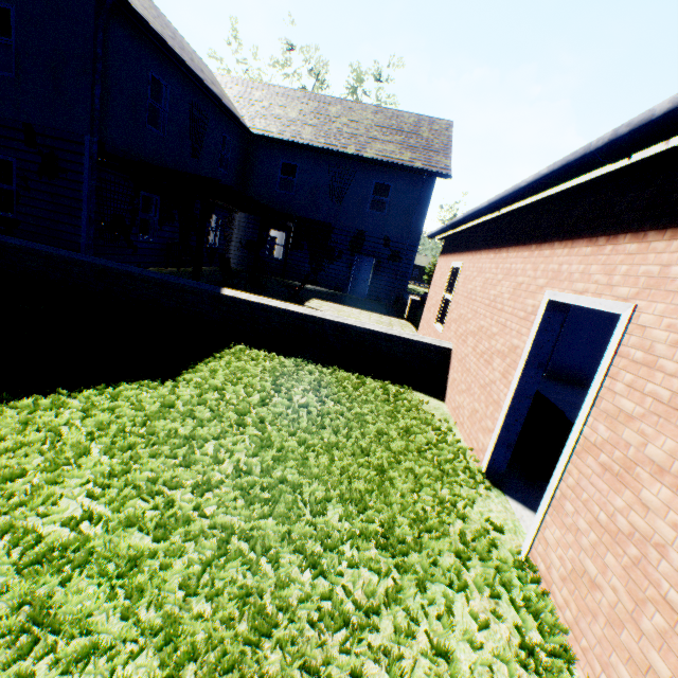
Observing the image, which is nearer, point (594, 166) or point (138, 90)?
point (594, 166)

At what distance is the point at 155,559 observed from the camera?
2100mm

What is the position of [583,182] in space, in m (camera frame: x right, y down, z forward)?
(2.22, -1.42, 3.08)

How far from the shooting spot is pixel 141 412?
3.51 m

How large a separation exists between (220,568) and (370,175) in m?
18.5

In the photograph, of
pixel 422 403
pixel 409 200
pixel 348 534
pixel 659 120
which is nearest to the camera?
pixel 659 120

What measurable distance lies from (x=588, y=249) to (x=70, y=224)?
11.8 m

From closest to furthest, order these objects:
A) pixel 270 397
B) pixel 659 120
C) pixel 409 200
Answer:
1. pixel 659 120
2. pixel 270 397
3. pixel 409 200

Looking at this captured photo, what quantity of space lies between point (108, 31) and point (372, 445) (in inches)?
473

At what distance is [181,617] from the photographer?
180 cm

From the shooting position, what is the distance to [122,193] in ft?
33.9

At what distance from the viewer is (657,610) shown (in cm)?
172

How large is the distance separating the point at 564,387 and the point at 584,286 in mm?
7959

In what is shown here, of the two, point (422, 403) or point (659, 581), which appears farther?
point (422, 403)

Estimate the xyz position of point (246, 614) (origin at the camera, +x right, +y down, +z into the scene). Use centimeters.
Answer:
(-53, 157, 193)

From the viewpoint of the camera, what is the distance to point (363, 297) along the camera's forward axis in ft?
60.1

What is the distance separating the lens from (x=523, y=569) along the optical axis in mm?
2650

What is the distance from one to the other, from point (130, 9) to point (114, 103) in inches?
87.4

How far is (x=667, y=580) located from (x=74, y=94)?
13.2 metres

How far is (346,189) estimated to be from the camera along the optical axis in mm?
17781

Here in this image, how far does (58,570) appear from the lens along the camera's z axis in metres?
1.92

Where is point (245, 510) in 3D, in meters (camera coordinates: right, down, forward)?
(-0.72, 1.32, 2.61)

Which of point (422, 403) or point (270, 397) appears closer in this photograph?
point (270, 397)
